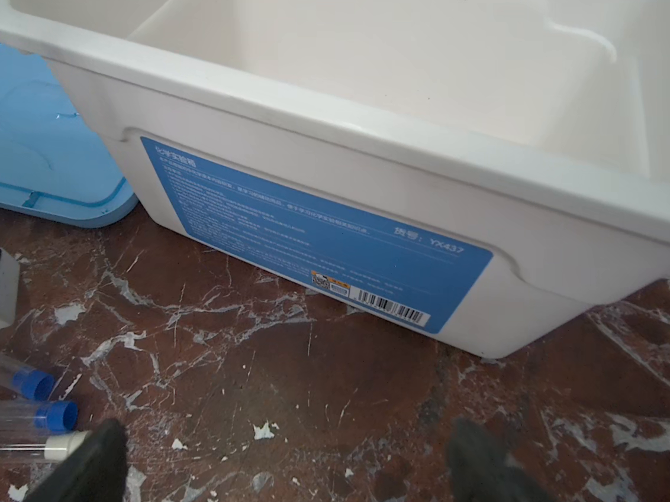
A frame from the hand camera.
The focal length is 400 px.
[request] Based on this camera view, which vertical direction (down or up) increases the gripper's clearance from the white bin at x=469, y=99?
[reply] Down
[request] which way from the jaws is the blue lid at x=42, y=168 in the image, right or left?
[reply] Left
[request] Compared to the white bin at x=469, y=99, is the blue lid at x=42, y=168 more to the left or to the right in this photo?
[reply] Left
